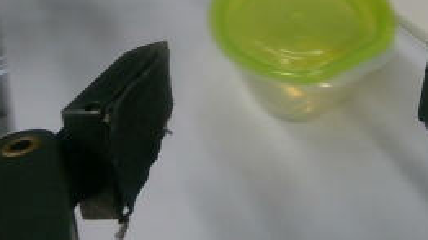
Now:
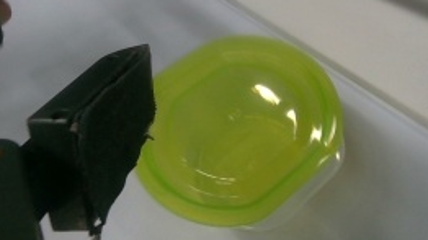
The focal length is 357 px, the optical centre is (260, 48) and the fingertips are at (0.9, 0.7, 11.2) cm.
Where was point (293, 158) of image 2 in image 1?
[343, 51]
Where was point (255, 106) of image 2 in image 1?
[316, 13]
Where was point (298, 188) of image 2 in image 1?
[345, 71]
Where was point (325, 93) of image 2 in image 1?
[381, 12]
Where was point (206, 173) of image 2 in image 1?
[269, 48]
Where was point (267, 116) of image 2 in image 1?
[325, 21]
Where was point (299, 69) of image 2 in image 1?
out of view
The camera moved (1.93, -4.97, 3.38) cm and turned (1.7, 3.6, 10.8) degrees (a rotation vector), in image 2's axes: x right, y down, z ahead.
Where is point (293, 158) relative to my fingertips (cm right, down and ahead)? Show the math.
In image 1: (343, 51)
Lens distortion: small
Without the rotation = (343, 51) rotated by (-1.7, -3.6, -10.8) degrees = (320, 48)
Shift in y = 48 - 158 = -110 px
Pixels from centre = 48 - 48 = 0 px
Depth = (focal length × move down - pixels from centre × move ahead) / shift = (357 × (-4.97) - 0 × 3.38) / (-110) = (-1774.29 - 0) / (-110) = -1774.29 / (-110) = 16.1 cm
Right of the camera = (x - centre x) × depth / focal length = (293 - 260) × 16.1 / 357 = 1.5 cm
Down from the camera = (y - centre y) × depth / focal length = (158 - 48) × 16.1 / 357 = 5.0 cm
From the fingertips = (right, down, depth) - fingertips = (1.5, 5.0, 16.1) - (0.9, 0.7, 11.2) = (0.6, 4.3, 4.9) cm
Would the fingertips close on that exact spot? no
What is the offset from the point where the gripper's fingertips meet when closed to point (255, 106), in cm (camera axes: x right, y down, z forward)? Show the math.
In image 1: (316, 13)
Lens distortion: small
Without the rotation = (316, 13) rotated by (-1.7, -3.6, -10.8) degrees = (287, 16)
Shift in y = 16 - 106 = -90 px
Pixels from centre = 16 - 48 = -32 px
Depth = (focal length × move down - pixels from centre × move ahead) / shift = (357 × (-4.97) - (-32) × 3.38) / (-90) = (-1774.29 - (-108.16)) / (-90) = -1666.13 / (-90) = 18.5 cm
Right of the camera = (x - centre x) × depth / focal length = (255 - 260) × 18.5 / 357 = -0.3 cm
Down from the camera = (y - centre y) × depth / focal length = (106 - 48) × 18.5 / 357 = 3.0 cm
From the fingertips = (right, down, depth) - fingertips = (-0.3, 3.0, 18.5) - (0.9, 0.7, 11.2) = (-1.2, 2.3, 7.3) cm
Would the fingertips close on that exact spot? no
